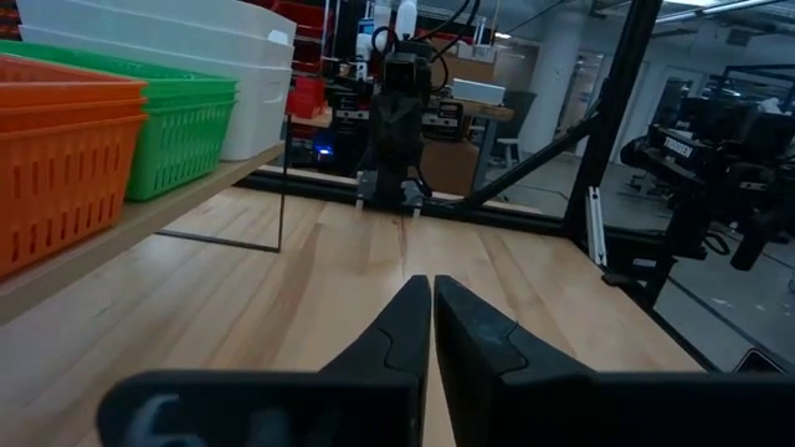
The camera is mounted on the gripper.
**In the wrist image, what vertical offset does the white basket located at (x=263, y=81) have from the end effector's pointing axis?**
up 5.6cm

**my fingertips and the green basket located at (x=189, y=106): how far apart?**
approximately 21.8cm

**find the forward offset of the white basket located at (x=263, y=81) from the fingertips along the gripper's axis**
approximately 28.8cm

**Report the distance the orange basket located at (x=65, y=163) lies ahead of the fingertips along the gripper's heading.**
approximately 6.2cm

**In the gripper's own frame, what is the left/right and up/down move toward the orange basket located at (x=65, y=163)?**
left 14.5cm and up 2.5cm

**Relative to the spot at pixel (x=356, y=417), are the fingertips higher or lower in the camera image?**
higher

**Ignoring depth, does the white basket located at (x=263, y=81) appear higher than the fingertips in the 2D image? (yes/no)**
yes

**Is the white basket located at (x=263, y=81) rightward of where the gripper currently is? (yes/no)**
no

